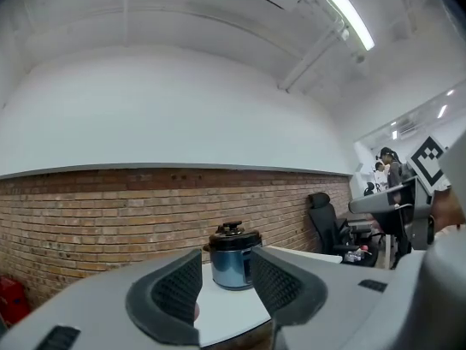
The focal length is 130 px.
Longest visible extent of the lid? approx. 21.0 centimeters
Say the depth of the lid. approx. 49.0 centimeters
